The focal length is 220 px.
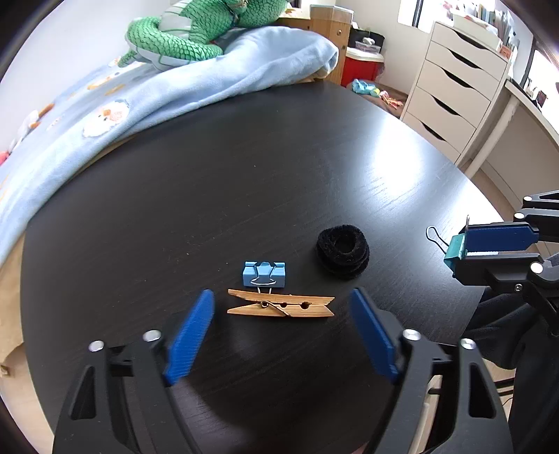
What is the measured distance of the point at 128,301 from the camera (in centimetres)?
12.0

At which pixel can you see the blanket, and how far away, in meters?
[196,84], 0.230 meters

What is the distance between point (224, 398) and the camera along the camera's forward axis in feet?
0.314

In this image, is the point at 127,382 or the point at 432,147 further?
the point at 432,147

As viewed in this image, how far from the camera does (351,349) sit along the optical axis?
0.113 meters

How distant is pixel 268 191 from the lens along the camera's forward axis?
0.565 feet

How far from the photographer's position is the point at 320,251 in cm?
13.6

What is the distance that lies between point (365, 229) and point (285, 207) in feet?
0.211

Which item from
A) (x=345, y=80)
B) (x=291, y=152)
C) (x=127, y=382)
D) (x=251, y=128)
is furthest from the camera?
(x=345, y=80)

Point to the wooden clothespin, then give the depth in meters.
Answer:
[280, 307], 0.115 meters

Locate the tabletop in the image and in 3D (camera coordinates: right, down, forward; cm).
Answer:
[280, 168], at (-0.2, -6.2, 18.7)

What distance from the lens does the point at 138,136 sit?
223 millimetres

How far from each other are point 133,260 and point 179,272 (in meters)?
0.044

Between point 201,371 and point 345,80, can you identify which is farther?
point 345,80

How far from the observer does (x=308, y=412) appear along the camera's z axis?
93 millimetres

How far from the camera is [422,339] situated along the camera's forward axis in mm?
65

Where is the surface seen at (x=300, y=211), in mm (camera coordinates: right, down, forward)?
(14, -19, 163)

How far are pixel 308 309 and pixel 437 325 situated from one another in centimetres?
10.2

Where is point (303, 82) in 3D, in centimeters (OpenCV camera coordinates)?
(3.8, -27.2, 30.7)
